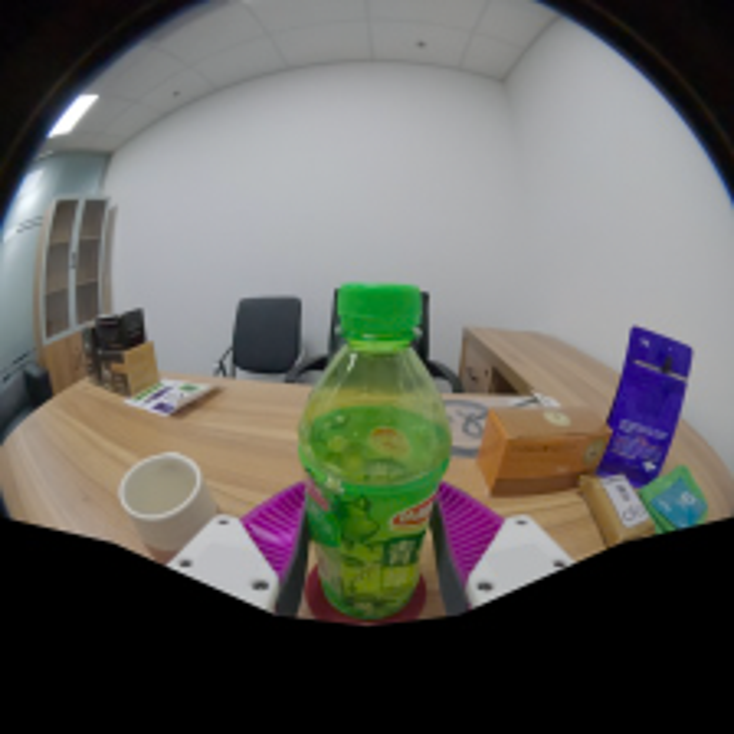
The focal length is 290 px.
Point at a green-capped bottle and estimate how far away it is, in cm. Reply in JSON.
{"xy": [371, 460], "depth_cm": 8.4}
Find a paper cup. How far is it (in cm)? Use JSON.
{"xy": [162, 493], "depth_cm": 17.1}
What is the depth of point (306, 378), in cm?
162.0
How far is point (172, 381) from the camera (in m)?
0.512
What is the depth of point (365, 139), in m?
1.270
